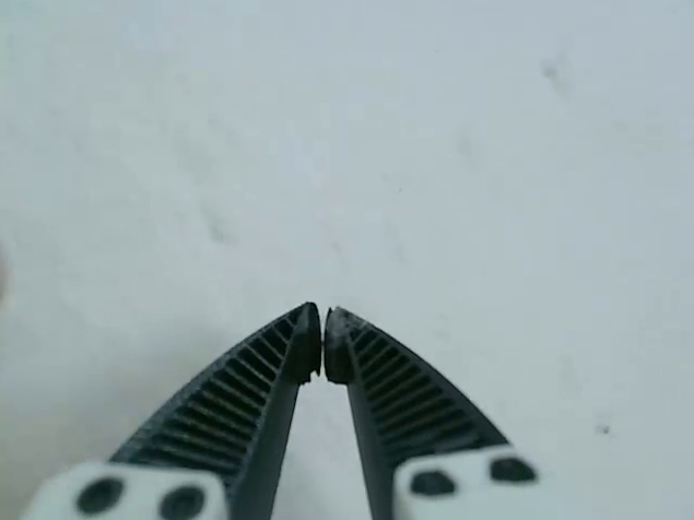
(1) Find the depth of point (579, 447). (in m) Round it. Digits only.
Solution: 0.19
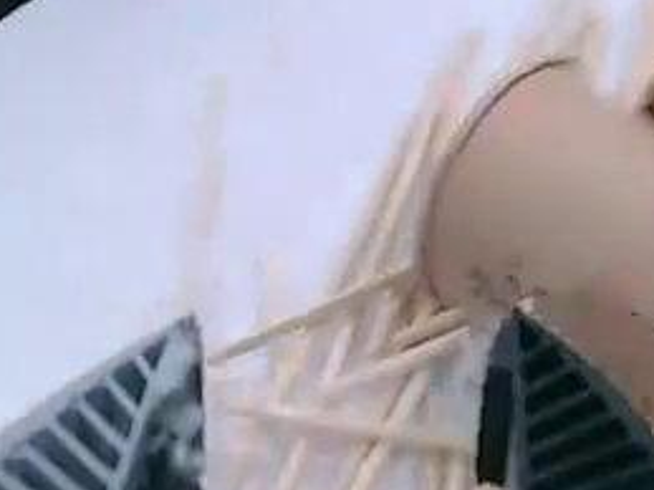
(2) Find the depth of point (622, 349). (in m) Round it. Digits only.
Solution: 0.26
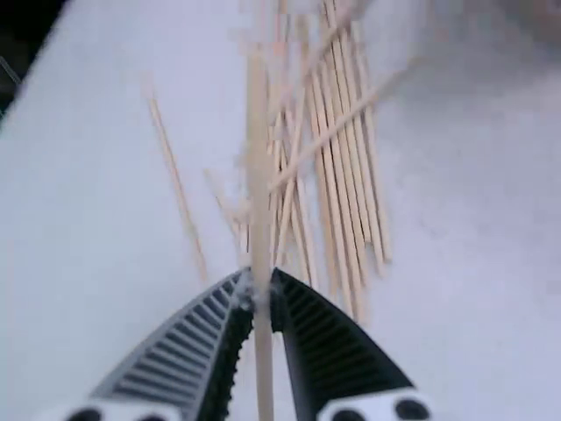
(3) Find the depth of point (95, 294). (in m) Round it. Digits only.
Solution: 0.33
